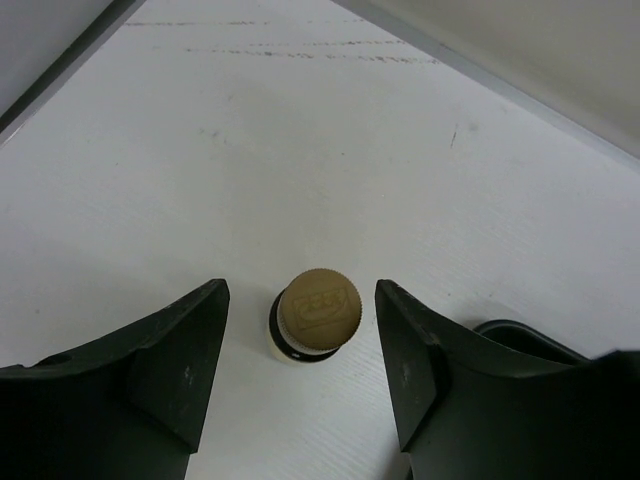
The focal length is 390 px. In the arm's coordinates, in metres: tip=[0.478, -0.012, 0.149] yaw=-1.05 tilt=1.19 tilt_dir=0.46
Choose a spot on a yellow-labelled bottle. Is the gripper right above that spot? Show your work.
Yellow-labelled bottle: at (318, 310)
Spot straight below the gripper: (300, 288)
Error right in the picture ≈ 0.003 m
Error up in the picture ≈ -0.010 m
Picture right, in the arm's axes = (cos(yaw), sin(yaw)) = (cos(-1.05), sin(-1.05)) = (0.498, -0.867)
Picture up, in the arm's axes = (-sin(yaw), cos(yaw)) = (0.867, 0.498)
Move = error right × picture right + error up × picture up = 0.003 × (0.498, -0.867) + (-0.010) × (0.867, 0.498) = (-0.007, -0.008) m
New position = tip + move = (0.478, -0.012) + (-0.007, -0.008) = (0.471, -0.020) m
Distance to move = √((-0.007)² + (-0.008)²) = 0.011 m
Lined up (within 0.02 m)? 0.011 < 0.02, so yes
